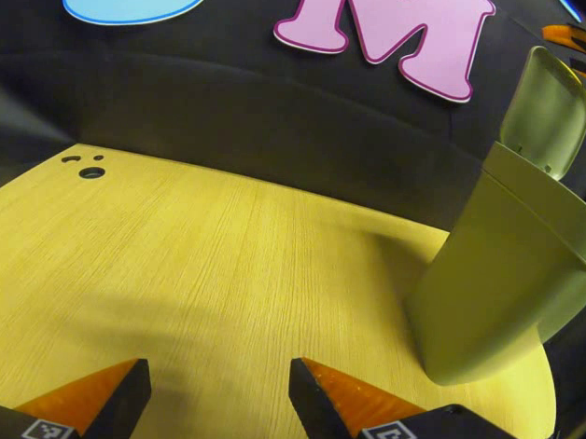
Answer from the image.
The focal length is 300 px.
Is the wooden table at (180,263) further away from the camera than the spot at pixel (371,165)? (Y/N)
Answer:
N
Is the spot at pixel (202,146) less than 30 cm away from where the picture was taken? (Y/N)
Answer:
N
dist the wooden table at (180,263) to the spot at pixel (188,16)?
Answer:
Around 455 mm, point to point.
